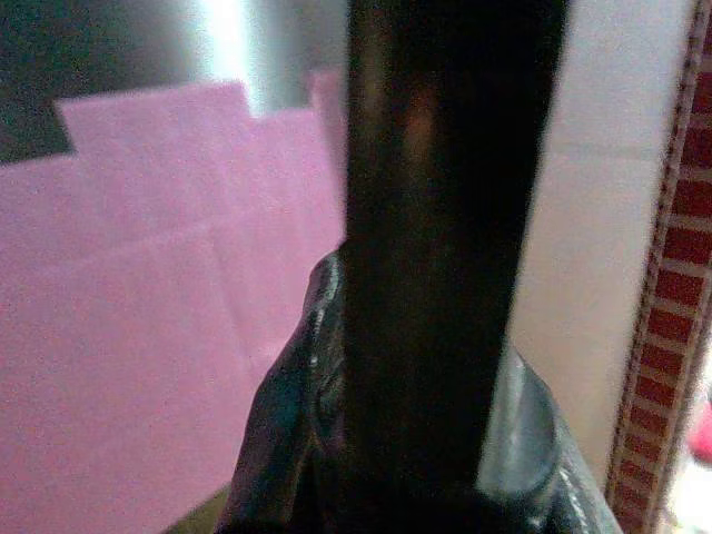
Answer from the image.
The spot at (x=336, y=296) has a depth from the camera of 7.9 centimetres.
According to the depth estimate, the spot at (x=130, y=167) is 39.9 centimetres from the camera.
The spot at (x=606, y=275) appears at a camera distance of 53.3 centimetres.
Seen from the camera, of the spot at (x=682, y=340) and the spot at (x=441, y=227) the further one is the spot at (x=682, y=340).
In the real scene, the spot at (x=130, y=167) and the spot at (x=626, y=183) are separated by 48.8 centimetres, point to point.
